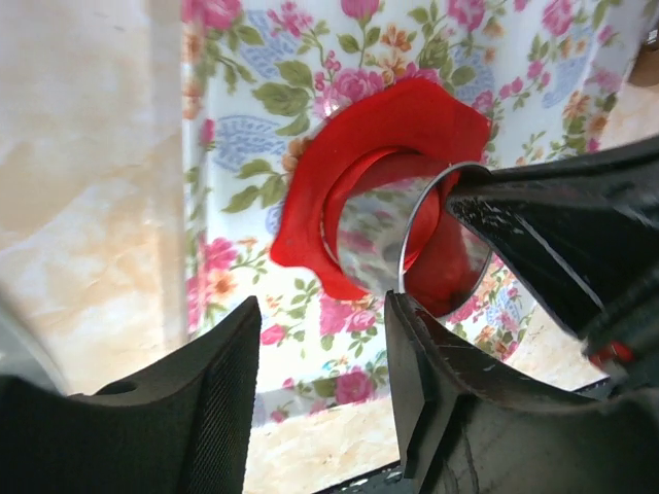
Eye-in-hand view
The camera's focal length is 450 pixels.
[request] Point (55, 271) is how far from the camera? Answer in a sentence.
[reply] Along the camera's viewing axis, point (55, 271) is 0.169 meters out.
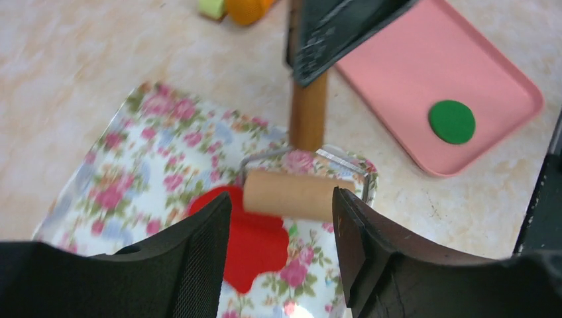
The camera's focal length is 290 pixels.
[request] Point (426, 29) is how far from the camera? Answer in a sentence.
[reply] Along the camera's viewing axis, point (426, 29) is 0.419 meters out.
